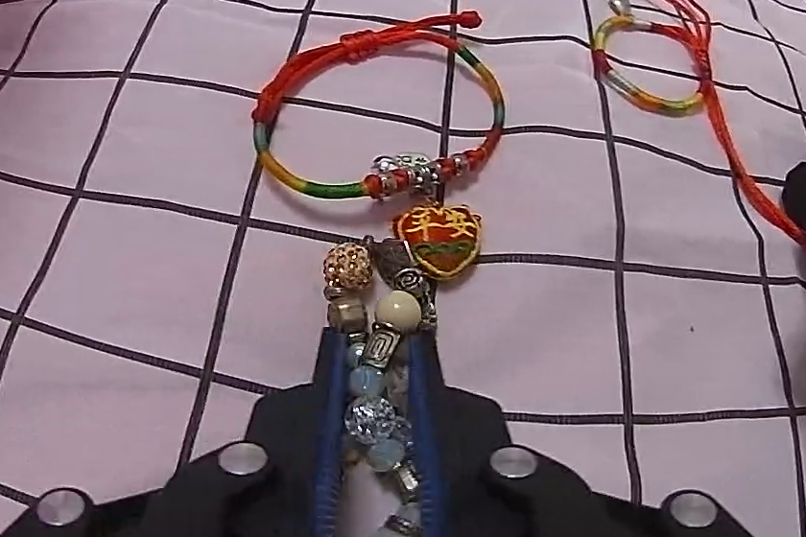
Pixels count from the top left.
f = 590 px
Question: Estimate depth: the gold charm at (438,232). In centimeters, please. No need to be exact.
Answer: About 13 cm.

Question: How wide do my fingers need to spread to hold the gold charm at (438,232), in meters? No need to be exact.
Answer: About 0.02 m.

